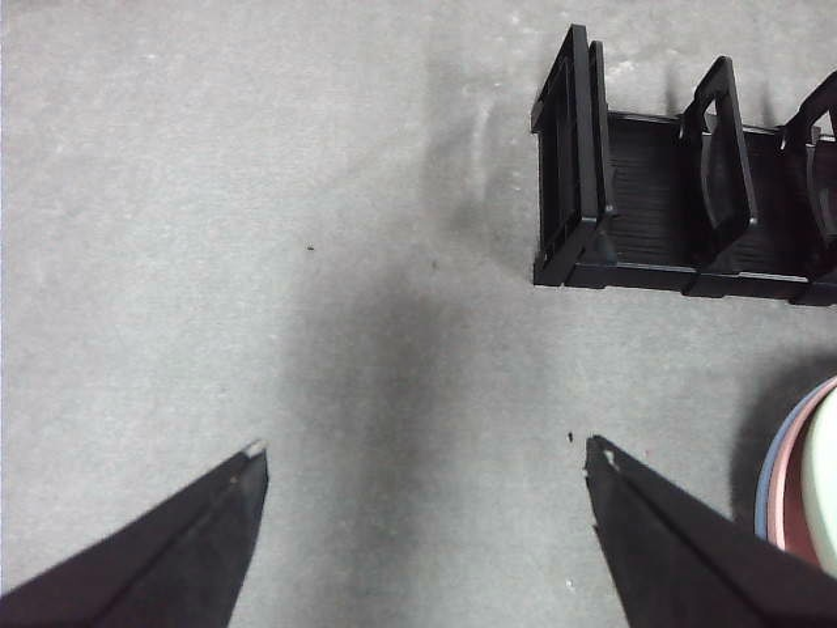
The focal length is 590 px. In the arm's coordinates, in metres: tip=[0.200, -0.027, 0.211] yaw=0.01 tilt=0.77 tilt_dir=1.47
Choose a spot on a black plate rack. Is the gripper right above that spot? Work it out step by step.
Black plate rack: pixel (699, 203)
Where the gripper would land: (392, 526)
Gap right in the picture ≈ 0.182 m
Gap up in the picture ≈ 0.182 m
Picture right, in the arm's axes = (cos(yaw), sin(yaw)) = (cos(0.01), sin(0.01)) = (1.000, 0.010)
Picture up, in the arm's axes = (-sin(yaw), cos(yaw)) = (-0.010, 1.000)
Move = gap right × picture right + gap up × picture up = 0.182 × (1.000, 0.010) + 0.182 × (-0.010, 1.000) = (0.180, 0.184) m
Goal = tip + move = (0.200, -0.027) + (0.180, 0.184) = (0.380, 0.157) m
Length of the move = √(0.180² + 0.184²) = 0.257 m
Lined up (within 0.02 m)? 0.257 ≥ 0.02, so no
